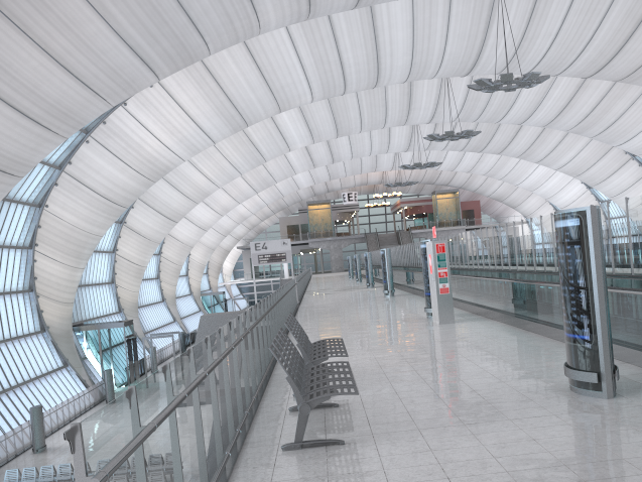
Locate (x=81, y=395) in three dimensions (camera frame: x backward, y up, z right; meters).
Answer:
(-46.78, -7.94, -12.23)

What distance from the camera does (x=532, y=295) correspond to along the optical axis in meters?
15.8

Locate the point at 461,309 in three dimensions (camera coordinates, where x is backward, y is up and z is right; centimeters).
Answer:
(-2348, -181, 372)

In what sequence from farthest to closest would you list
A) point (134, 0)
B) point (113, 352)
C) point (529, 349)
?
point (113, 352) > point (134, 0) > point (529, 349)

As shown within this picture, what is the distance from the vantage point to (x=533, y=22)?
4614 cm

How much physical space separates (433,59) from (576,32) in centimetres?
781

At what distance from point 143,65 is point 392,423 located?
2566cm

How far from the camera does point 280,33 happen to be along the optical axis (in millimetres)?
44340

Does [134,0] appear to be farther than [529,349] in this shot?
Yes

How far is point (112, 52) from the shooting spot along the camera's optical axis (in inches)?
1188

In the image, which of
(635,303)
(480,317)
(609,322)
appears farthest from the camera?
(480,317)

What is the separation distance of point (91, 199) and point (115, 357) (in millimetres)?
10985

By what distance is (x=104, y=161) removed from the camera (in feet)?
154

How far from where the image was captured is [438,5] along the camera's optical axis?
146 ft

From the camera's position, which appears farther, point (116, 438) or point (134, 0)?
point (134, 0)

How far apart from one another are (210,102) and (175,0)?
17804 mm

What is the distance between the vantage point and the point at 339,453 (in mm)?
7299

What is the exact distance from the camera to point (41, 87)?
98.0ft

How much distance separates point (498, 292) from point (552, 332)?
4.69 meters

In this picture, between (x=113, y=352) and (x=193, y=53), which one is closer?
(x=193, y=53)

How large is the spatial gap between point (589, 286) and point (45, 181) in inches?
1574

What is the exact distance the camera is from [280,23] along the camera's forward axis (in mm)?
34546

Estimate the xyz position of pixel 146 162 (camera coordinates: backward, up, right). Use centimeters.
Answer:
(-4883, 417, -928)
